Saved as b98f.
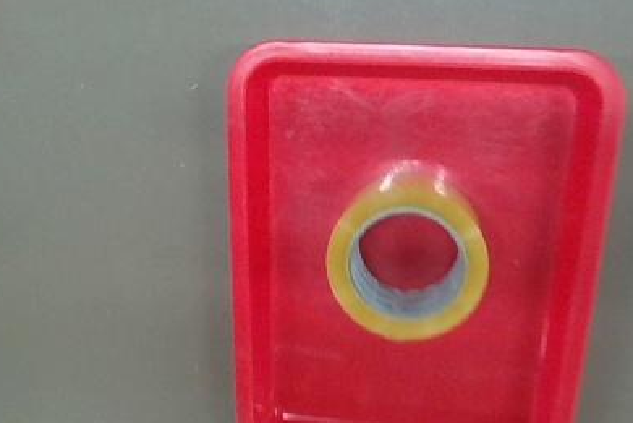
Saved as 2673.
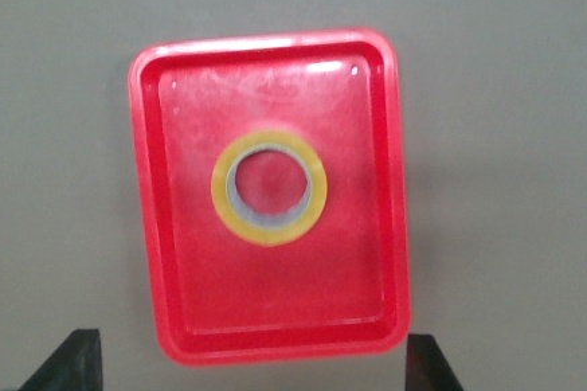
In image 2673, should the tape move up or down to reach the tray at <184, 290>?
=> down
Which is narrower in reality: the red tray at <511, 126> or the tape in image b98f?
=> tape
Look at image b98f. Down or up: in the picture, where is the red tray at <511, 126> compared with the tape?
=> up
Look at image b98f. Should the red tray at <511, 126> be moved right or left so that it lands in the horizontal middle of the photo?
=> left
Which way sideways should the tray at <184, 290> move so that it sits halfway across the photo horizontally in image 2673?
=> right
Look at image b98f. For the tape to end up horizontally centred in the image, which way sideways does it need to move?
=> left
